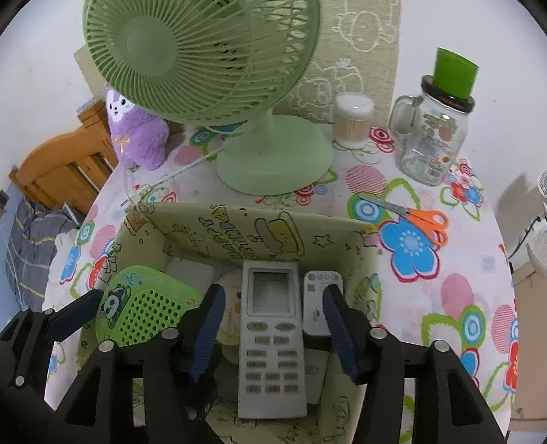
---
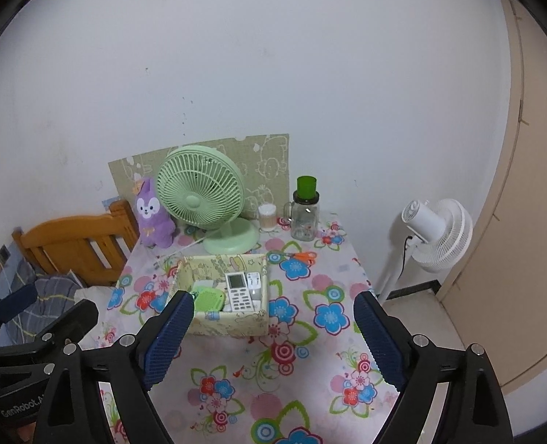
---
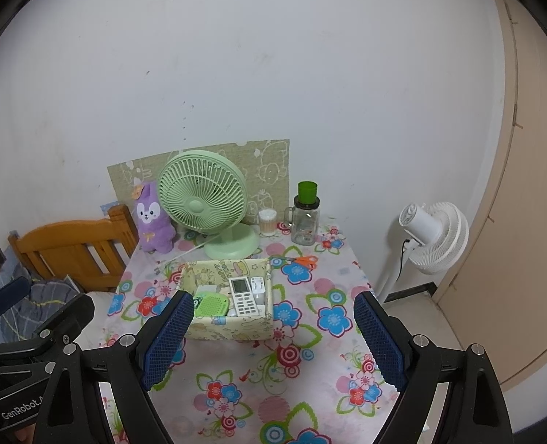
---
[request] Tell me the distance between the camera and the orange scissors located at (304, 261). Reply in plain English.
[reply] The camera is 0.616 m from the orange scissors located at (304, 261).
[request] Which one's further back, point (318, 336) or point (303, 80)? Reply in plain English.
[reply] Farther: point (303, 80)
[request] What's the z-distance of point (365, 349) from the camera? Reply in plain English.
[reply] About 0.387 m from the camera.
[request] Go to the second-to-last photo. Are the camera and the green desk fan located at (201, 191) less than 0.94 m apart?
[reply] yes
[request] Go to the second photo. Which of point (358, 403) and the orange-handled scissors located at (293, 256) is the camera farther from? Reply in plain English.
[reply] The orange-handled scissors located at (293, 256) lie farther out.
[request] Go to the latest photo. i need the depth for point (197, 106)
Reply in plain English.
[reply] Looks like 0.542 m.
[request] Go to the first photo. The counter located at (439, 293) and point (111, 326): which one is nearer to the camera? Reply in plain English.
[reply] Point (111, 326) is the nearer one.
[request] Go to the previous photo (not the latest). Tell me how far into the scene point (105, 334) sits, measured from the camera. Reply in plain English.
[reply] Roughly 0.398 m.
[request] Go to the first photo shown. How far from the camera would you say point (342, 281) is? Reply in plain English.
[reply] 0.152 m or so.
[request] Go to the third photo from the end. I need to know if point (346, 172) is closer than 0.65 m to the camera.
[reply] yes
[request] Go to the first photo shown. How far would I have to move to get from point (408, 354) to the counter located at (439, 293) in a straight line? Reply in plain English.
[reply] Straight line: 0.183 m.
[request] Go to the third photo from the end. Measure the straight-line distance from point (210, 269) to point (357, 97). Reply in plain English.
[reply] I'd say 0.297 m.
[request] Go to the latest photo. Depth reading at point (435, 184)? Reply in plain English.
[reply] It's roughly 0.783 m from the lens.
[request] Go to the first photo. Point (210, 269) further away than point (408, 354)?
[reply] yes
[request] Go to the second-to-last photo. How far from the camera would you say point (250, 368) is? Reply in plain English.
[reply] Depth: 0.366 m.
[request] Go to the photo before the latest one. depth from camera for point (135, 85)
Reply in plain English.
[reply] Around 0.466 m.
